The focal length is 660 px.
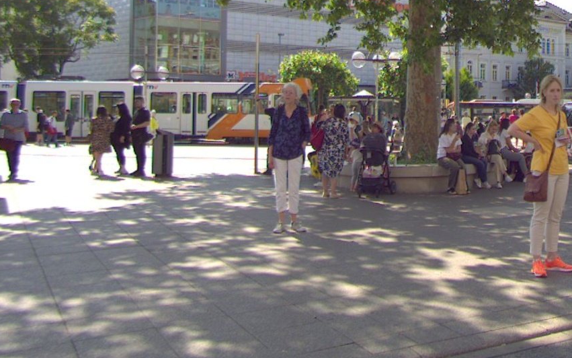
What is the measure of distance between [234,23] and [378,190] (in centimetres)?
5670

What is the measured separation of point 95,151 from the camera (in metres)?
15.9

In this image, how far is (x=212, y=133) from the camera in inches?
1509

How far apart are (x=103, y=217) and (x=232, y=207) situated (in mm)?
1703

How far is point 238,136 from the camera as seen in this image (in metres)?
38.3

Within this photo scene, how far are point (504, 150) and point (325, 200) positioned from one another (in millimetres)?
5484

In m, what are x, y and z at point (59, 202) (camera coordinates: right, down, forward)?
(-3.32, 0.30, 11.00)

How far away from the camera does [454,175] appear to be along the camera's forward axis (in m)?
12.0

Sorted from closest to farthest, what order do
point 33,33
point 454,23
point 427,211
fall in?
point 427,211 < point 454,23 < point 33,33

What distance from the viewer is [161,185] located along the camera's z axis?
507 inches

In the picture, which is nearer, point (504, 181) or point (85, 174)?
point (504, 181)

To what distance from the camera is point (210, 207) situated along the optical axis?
10016 millimetres

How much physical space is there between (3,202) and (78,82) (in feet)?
100

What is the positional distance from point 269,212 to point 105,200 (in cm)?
282

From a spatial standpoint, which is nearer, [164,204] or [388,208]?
[388,208]

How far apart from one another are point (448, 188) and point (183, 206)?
15.8 feet

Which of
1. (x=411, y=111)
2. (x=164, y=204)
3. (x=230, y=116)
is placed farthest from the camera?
(x=230, y=116)

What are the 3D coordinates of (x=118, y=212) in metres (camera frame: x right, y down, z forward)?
(-2.22, 0.41, 9.87)

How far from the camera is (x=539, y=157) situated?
18.6 feet

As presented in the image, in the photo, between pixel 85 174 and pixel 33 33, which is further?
pixel 33 33

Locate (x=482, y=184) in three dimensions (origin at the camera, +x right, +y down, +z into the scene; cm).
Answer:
(387, 15, 1274)

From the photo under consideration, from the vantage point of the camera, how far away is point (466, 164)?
12.8 meters

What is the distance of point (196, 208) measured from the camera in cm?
1006
